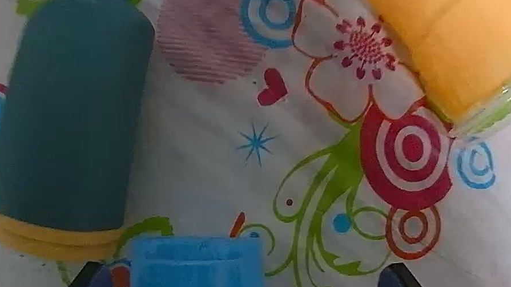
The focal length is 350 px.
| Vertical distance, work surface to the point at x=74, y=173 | 0.047 m |
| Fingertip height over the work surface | 0.035 m |
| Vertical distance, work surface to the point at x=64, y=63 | 0.051 m |
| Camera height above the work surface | 0.163 m |
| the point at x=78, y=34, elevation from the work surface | 0.050 m |
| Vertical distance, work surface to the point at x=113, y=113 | 0.036 m |
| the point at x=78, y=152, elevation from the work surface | 0.047 m |
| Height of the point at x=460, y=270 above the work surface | 0.000 m |
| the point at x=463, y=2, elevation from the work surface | 0.057 m |
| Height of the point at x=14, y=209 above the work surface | 0.058 m |
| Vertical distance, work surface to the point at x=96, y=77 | 0.045 m |
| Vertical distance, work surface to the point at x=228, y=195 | 0.000 m |
